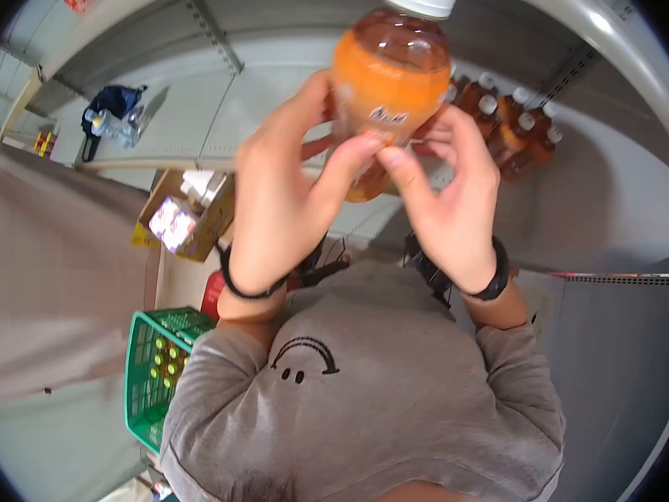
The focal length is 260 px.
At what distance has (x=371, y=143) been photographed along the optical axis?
138 mm

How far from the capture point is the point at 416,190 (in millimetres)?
151

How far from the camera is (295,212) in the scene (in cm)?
13.4

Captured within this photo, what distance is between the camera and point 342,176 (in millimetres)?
142

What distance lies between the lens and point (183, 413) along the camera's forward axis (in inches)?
5.64

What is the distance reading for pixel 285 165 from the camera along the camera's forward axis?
0.121 metres

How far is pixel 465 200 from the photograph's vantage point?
0.446 feet

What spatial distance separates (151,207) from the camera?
2.369ft

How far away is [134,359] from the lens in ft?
2.044
